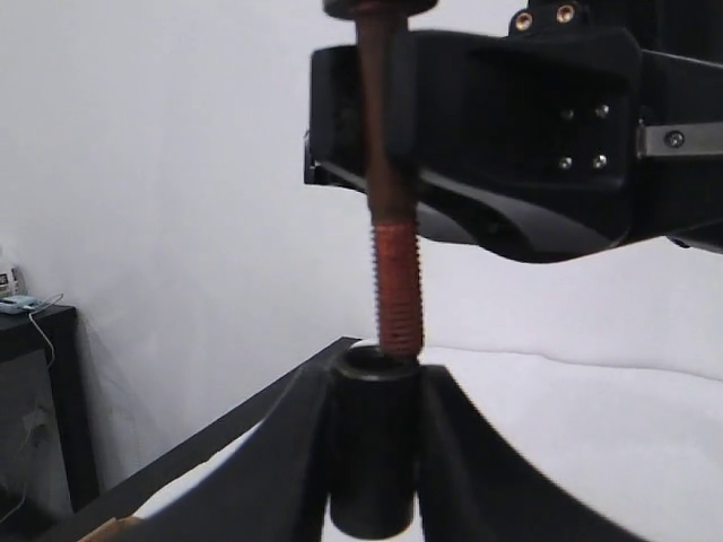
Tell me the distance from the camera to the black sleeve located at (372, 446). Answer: 10.0 cm
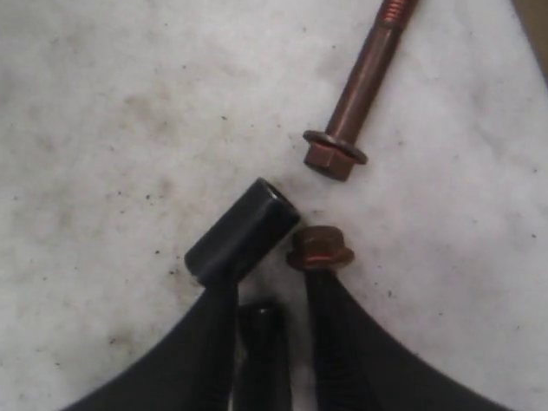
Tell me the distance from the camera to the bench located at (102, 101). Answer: 13.1 cm
